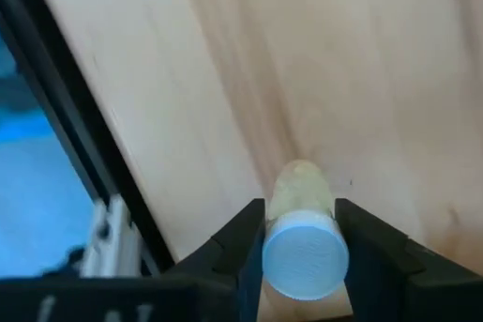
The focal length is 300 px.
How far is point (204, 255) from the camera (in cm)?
6.4
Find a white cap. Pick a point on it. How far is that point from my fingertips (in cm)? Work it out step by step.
Where the fingertips would meet: pixel (305, 208), depth ≈ 10.9 cm
White cap: pixel (305, 249), depth ≈ 8.2 cm
Forward = object depth - fingertip depth = 8.2 - 10.9 = -2.7 cm
Right of the fingertips ≈ -0.3 cm
Down from the fingertips ≈ 0.7 cm
Distance = √(forward² + right² + down²) = √((-2.7)² + (-0.3)² + 0.7²) = 2.8 cm
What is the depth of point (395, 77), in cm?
13.1
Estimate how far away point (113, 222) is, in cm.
16.4
